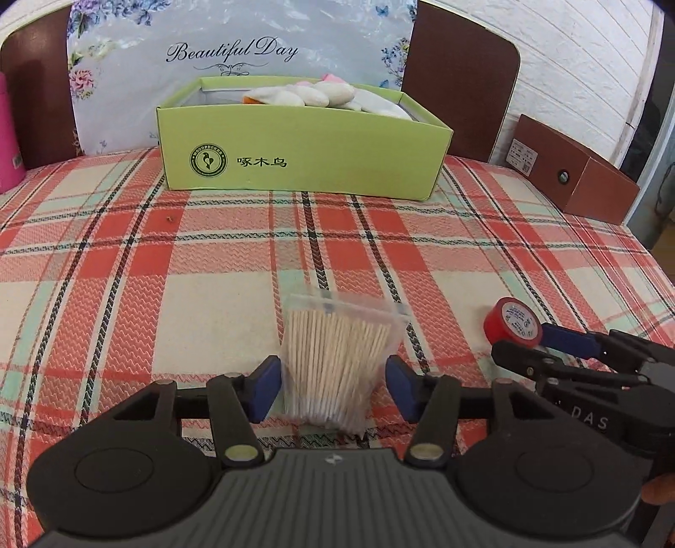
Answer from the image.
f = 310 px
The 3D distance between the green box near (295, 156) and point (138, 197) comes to 161 mm.
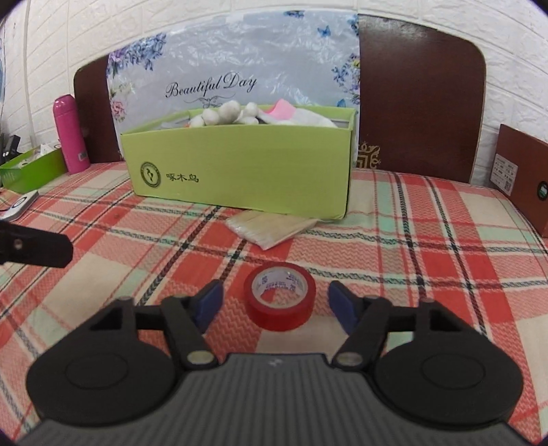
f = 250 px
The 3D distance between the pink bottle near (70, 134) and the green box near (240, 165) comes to 503 mm.
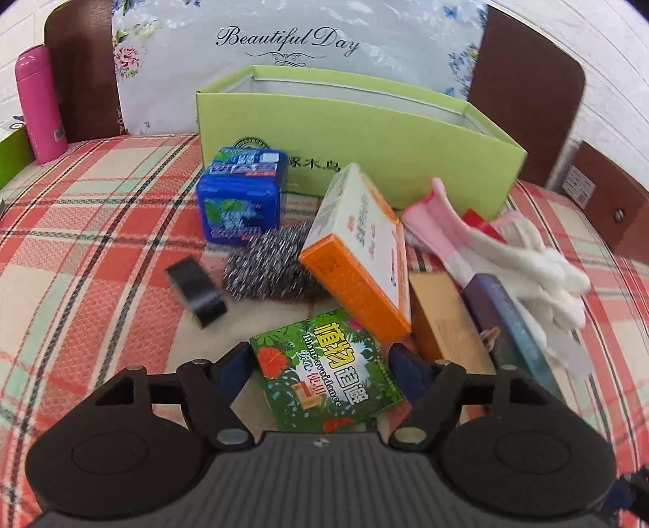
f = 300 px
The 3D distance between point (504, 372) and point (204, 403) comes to 95 mm.
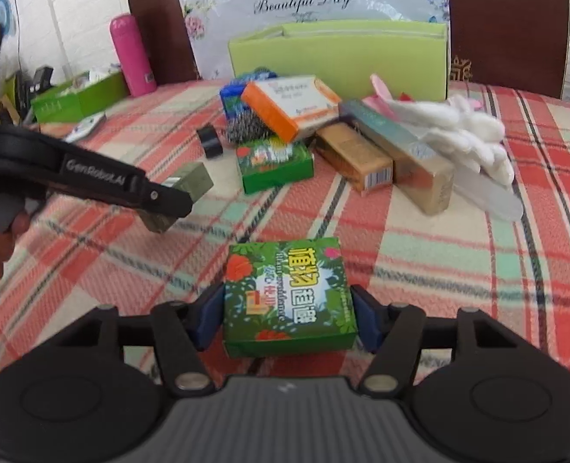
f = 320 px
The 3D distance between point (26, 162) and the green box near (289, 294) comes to 127 mm.
